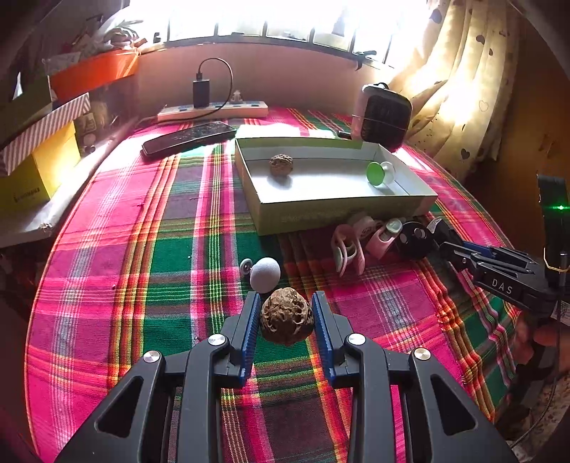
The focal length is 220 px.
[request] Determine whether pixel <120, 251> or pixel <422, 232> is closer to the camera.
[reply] pixel <120, 251>
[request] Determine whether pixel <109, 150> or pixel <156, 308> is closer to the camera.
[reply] pixel <156, 308>
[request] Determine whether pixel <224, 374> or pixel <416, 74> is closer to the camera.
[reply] pixel <224, 374>
